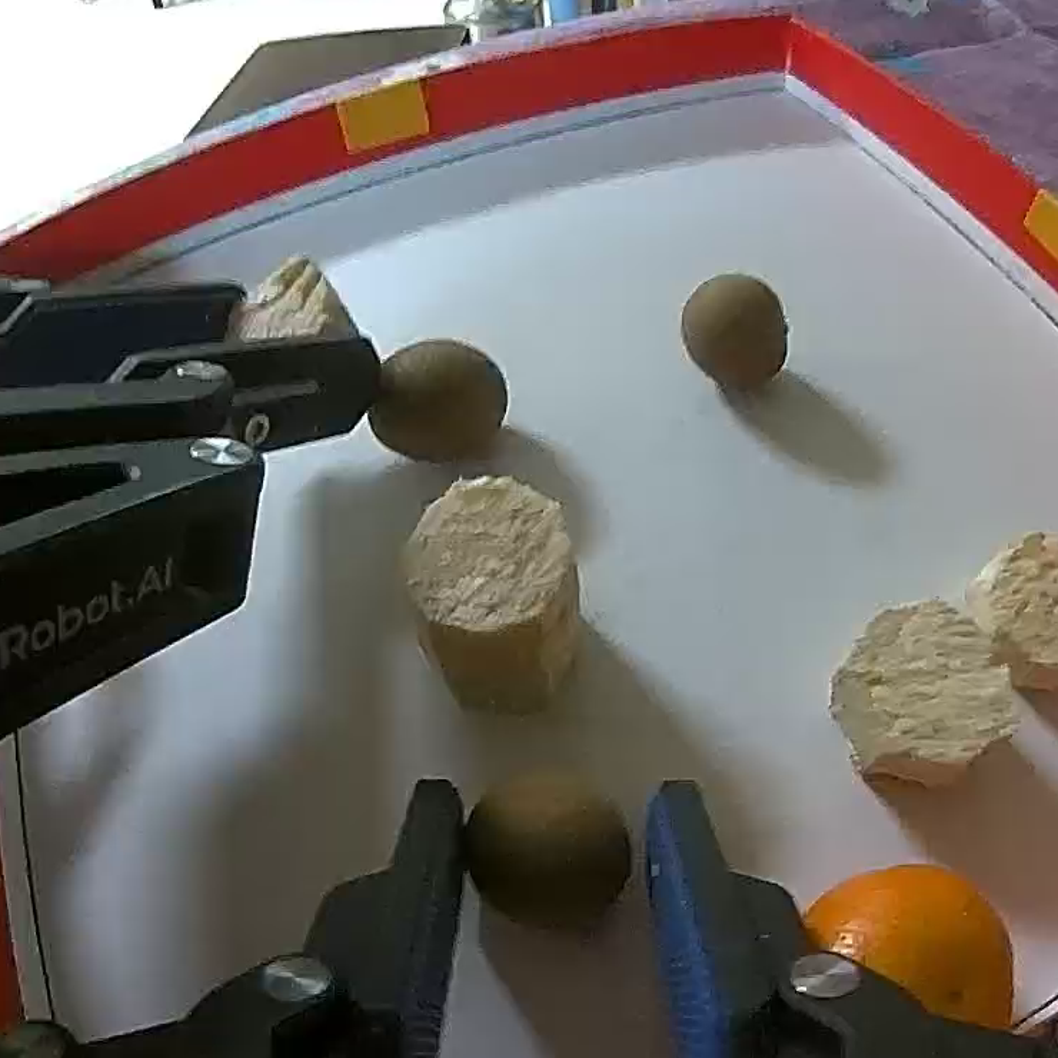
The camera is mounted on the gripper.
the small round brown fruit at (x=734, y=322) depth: 16.0 cm
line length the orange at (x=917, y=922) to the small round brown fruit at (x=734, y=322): 11.2 cm
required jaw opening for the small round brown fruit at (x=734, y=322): 2.1 cm
